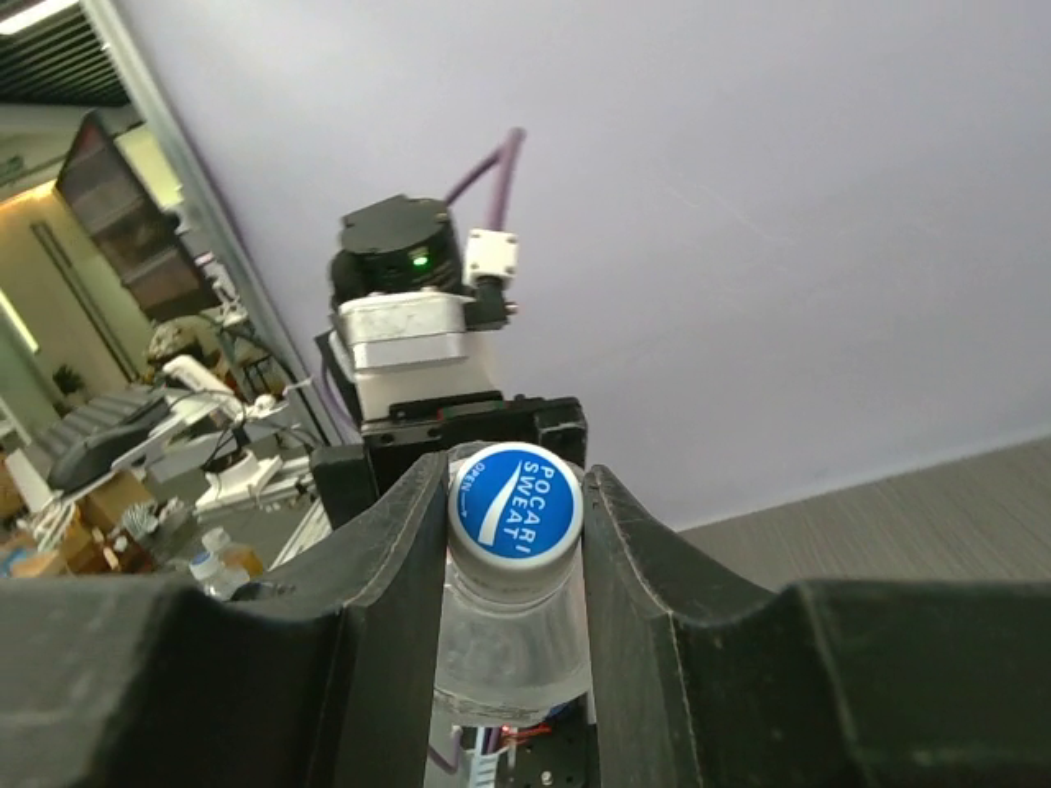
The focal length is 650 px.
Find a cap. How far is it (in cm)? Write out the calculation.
Location: (516, 509)
Endpoints: (515, 442), (515, 600)
Size in the image = 600 - 442 = 158 px
True size ~ 3.4 cm
Depth = focal length * true size / size in the image = 650 * 3.4 / 158 = 14.0 cm
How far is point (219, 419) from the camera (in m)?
0.842
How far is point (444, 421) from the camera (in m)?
0.267
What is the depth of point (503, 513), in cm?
13.3
